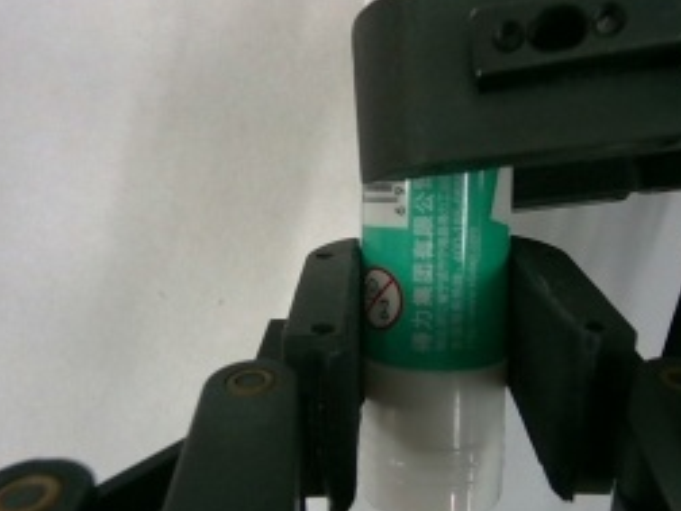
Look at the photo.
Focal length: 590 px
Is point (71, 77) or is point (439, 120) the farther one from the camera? Point (71, 77).
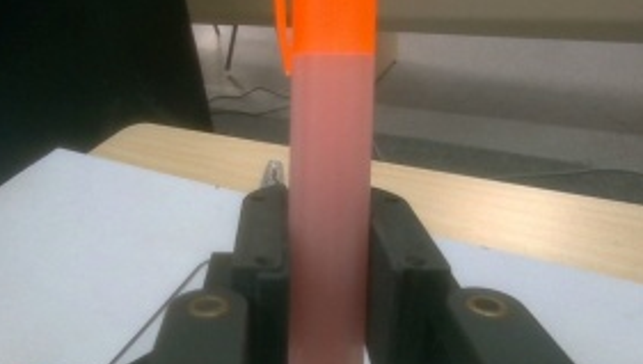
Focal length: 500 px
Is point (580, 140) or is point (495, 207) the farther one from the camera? Point (580, 140).
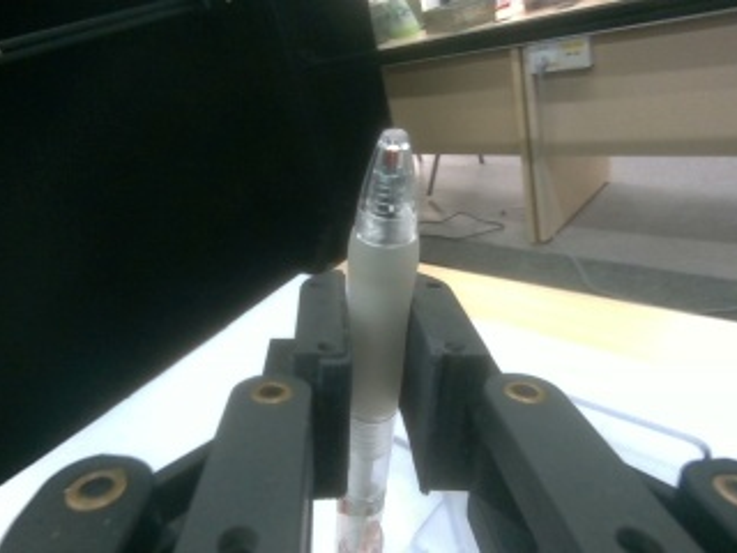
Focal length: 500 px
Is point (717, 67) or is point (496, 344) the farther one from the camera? Point (717, 67).
